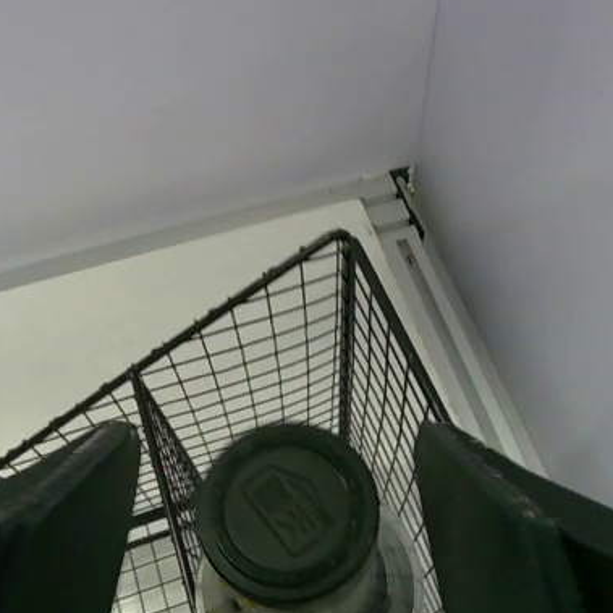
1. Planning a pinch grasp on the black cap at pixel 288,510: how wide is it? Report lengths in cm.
The real-world width of the black cap at pixel 288,510 is close to 3.0 cm.
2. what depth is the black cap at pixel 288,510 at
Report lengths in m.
Looking through the camera, the black cap at pixel 288,510 is about 0.105 m away.
